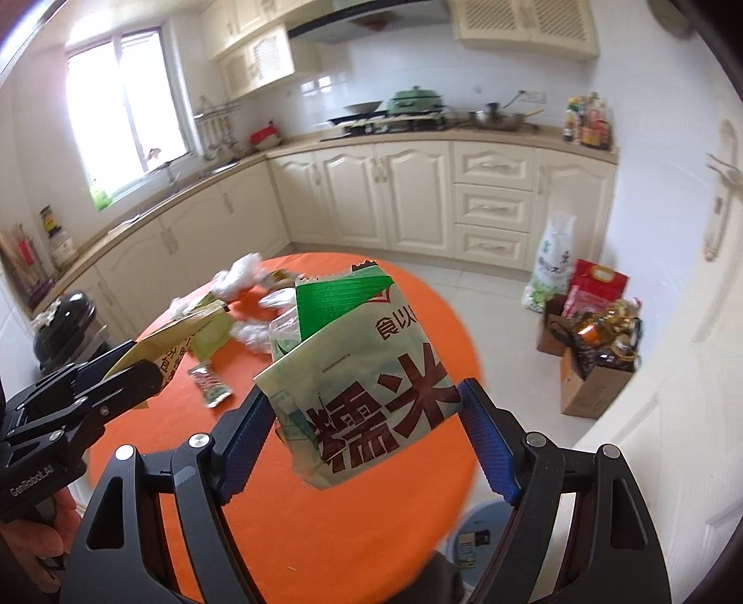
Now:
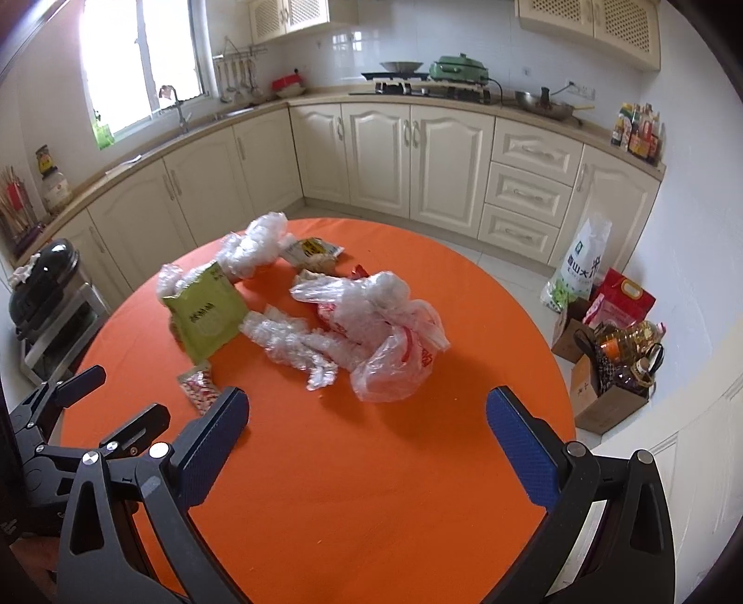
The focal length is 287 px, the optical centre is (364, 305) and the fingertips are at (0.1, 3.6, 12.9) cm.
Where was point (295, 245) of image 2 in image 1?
[268, 276]
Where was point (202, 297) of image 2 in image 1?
[203, 316]
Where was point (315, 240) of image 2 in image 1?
[283, 271]
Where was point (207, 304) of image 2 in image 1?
[207, 321]
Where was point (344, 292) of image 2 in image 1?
[291, 296]
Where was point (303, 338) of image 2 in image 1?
[272, 332]
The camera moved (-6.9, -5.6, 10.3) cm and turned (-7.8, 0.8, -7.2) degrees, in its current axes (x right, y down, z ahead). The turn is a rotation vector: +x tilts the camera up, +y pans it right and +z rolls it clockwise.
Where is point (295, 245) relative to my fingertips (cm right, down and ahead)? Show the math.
Match in image 1: (268, 276)
Lens distortion: too large to triangulate
Depth ≈ 34.5 cm
Right of the camera ≈ -8.6 cm
Down from the camera ≈ -7.5 cm
From the fingertips = (right, down, depth) − fingertips = (-8.6, -7.5, 34.5) − (0.1, 3.6, 12.9) = (-8.7, -11.1, 21.6) cm
Between the fingers? no
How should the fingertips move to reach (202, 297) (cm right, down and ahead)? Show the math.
Match in image 1: (203, 316)
Lens distortion: significant, but it mostly cancels in the depth
Corrected for the turn = (203, 316) rotated by (7.8, -0.8, 7.2) degrees = (199, 256)
Disparity in y = 256 − 297 = -41 px
Pixels from centre = 256 − 305 = -49 px
Depth = (focal length × move down − pixels from centre × move ahead) ÷ disparity = (287 × (-5.6) − (-49) × 10.3) ÷ (-41) = (-1607.2 − (-504.7)) ÷ (-41) = -1102.5 ÷ (-41) = 26.9 cm
Right of the camera ≈ -17.2 cm
Down from the camera ≈ -0.9 cm
From the fingertips = (right, down, depth) − fingertips = (-17.2, -0.9, 26.9) − (0.1, 3.6, 12.9) = (-17.3, -4.5, 14.0) cm
Between the fingers? no
